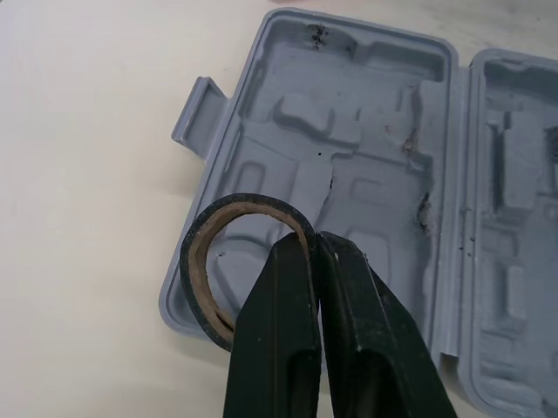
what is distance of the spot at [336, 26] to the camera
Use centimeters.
Approximately 21.2 cm.
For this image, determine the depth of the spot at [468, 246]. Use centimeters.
Looks like 15.7 cm.
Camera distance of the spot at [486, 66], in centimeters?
Depth: 20.2 cm.
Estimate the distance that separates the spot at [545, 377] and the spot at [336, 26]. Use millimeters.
It's about 215 mm.
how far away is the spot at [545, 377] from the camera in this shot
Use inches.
Estimated at 6.0 in.
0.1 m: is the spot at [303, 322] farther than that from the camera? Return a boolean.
false
